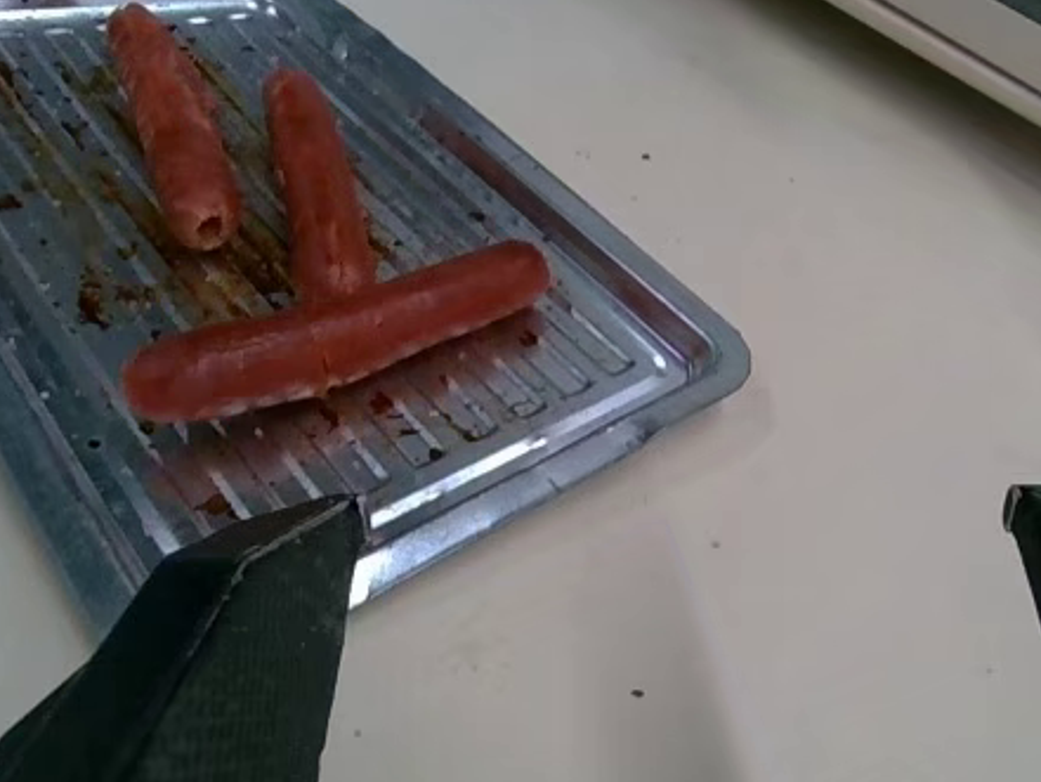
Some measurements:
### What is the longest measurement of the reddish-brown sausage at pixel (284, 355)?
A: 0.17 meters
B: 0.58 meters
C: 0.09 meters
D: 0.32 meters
C: 0.09 meters

